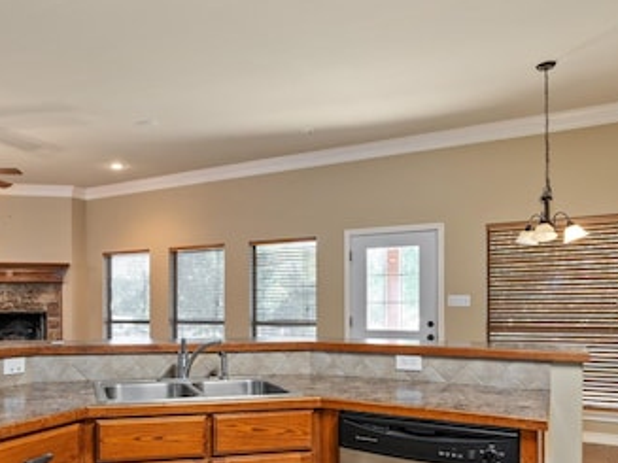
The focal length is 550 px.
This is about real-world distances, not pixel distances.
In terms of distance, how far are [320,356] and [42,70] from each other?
8.61 ft

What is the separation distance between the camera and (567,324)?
5.28 m

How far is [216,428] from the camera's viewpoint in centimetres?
212

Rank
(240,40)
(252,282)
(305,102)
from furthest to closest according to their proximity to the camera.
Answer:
(252,282), (305,102), (240,40)

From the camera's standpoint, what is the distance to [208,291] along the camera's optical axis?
680 cm

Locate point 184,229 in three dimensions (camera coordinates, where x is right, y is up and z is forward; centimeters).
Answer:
(-160, 2, 688)

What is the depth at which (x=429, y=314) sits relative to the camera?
5.68 metres

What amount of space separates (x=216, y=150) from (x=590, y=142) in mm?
3346

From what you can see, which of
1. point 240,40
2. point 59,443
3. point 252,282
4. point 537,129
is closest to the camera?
point 59,443

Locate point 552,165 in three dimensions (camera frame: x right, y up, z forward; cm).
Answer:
(203, 55, 541)

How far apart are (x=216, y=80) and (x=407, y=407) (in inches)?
107

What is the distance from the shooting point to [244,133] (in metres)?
5.34

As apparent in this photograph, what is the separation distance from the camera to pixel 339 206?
6109 millimetres

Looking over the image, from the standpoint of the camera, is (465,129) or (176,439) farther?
(465,129)

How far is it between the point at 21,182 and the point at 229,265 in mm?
3031

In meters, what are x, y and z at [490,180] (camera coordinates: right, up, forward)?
(1.58, 0.44, 5.57)

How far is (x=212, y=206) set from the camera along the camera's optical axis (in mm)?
6749

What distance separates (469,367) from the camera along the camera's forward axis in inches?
108

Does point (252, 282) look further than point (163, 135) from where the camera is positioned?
Yes

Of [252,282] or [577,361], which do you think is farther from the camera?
[252,282]

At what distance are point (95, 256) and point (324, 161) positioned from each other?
11.4ft

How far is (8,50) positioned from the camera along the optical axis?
3209mm

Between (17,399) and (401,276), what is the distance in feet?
14.2
